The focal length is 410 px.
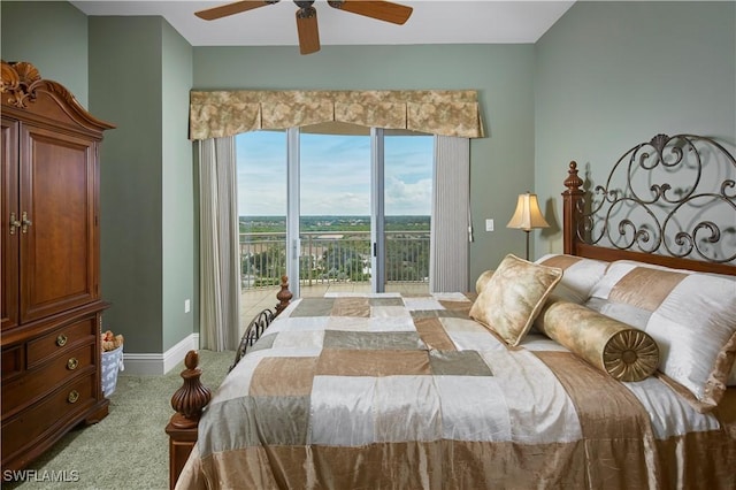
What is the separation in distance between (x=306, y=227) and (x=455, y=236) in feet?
4.73

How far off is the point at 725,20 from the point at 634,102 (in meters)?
0.64

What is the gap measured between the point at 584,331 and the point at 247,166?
328 cm

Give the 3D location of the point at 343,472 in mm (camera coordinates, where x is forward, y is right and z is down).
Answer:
(1205, -72, 663)

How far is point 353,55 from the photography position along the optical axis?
381cm

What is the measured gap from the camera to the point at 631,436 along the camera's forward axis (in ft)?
3.97

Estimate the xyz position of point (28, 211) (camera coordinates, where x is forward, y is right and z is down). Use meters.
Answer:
(2.02, -1.66, -0.17)

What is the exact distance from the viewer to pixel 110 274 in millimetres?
3355

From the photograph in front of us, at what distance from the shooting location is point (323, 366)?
146 centimetres

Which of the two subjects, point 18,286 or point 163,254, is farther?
point 163,254

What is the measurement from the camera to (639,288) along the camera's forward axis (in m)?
1.70

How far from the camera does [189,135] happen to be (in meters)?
3.76

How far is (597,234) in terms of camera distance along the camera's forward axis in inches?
114

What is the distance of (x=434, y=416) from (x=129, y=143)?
3.22m

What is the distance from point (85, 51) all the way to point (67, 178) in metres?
1.61

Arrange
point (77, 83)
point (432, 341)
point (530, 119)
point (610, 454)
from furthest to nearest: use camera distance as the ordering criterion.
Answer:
point (530, 119)
point (77, 83)
point (432, 341)
point (610, 454)

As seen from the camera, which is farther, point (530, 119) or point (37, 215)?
point (530, 119)

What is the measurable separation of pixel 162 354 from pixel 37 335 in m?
1.40

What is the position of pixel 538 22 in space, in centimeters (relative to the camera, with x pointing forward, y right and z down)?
(342, 141, -184)

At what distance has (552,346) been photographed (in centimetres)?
172

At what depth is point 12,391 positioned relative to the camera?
74.9 inches

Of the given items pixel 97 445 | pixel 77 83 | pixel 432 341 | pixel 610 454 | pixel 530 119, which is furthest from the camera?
pixel 530 119

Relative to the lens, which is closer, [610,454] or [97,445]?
[610,454]
